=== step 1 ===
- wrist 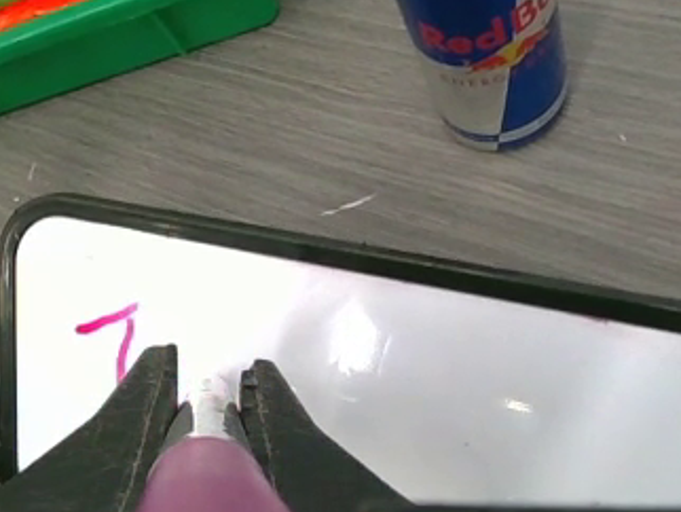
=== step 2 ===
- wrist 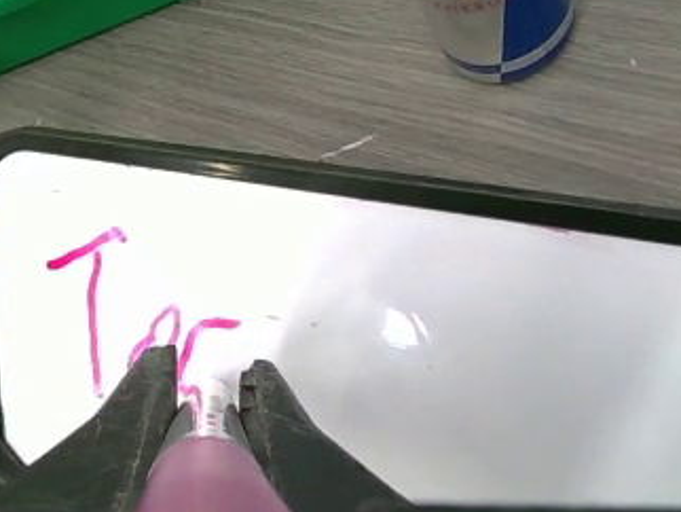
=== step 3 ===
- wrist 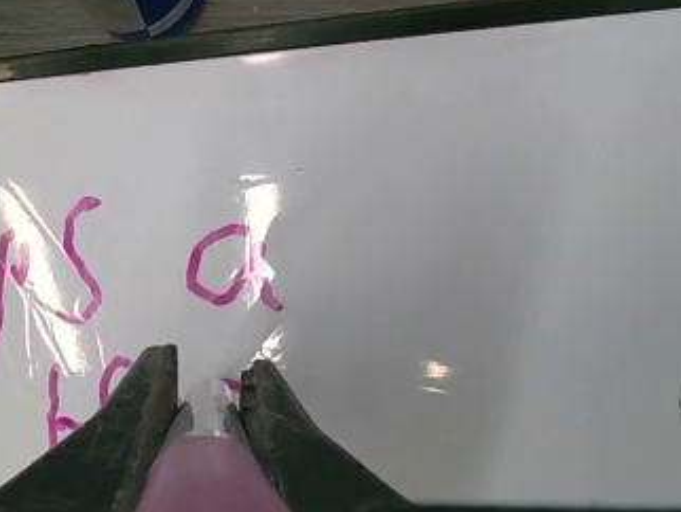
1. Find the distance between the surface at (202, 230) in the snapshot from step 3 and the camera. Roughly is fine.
The surface at (202, 230) in the snapshot from step 3 sits about 19 centimeters away.
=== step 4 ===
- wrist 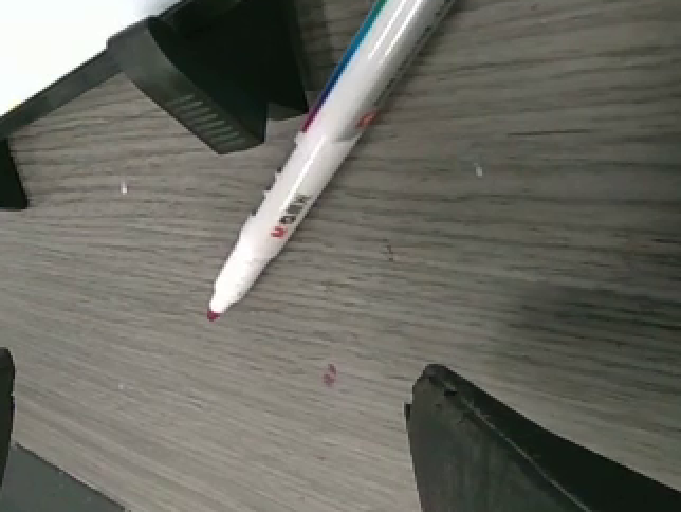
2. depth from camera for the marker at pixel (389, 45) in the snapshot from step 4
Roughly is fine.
About 14 centimeters from the camera.
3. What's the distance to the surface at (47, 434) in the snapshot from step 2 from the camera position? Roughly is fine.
Depth: 22 centimeters.
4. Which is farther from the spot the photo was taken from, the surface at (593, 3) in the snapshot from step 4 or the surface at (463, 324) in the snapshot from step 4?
The surface at (463, 324) in the snapshot from step 4 is further.
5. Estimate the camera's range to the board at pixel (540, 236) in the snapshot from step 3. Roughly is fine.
The depth is 18 centimeters.
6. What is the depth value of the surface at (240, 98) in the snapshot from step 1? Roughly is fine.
It's roughly 41 centimeters from the lens.
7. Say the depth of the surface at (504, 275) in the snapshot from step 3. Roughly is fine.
Somewhere near 18 centimeters.
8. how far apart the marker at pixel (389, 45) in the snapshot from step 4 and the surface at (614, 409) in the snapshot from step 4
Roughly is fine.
Looks like 7 centimeters.
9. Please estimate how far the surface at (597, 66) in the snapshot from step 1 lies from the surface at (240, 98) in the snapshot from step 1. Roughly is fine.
Roughly 16 centimeters.
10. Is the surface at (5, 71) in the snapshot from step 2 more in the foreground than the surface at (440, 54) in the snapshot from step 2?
Nope
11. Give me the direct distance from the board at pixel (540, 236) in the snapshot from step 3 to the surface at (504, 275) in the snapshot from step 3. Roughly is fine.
That's roughly 1 centimeter.
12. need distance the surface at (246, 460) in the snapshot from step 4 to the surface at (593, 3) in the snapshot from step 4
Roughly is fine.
They're about 16 centimeters apart.
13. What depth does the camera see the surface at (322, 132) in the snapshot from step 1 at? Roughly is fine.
Somewhere near 38 centimeters.
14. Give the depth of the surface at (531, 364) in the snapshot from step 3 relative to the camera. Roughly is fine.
Maybe 19 centimeters.
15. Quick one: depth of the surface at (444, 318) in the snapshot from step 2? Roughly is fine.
Looks like 17 centimeters.
